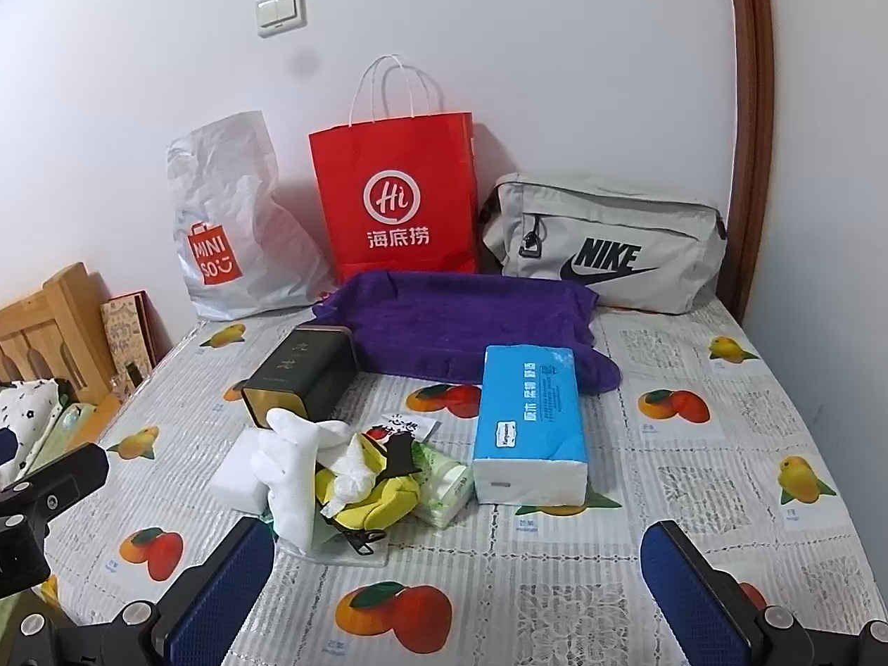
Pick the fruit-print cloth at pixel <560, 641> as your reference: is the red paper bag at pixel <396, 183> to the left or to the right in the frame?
Left

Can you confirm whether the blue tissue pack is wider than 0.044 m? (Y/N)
Y

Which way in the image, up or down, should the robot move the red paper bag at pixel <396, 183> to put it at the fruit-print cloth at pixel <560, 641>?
Down

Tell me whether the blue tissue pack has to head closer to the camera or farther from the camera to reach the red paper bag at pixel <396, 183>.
Farther

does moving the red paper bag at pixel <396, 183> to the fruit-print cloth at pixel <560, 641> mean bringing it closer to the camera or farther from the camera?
Closer

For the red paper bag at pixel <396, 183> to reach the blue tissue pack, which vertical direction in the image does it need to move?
Down

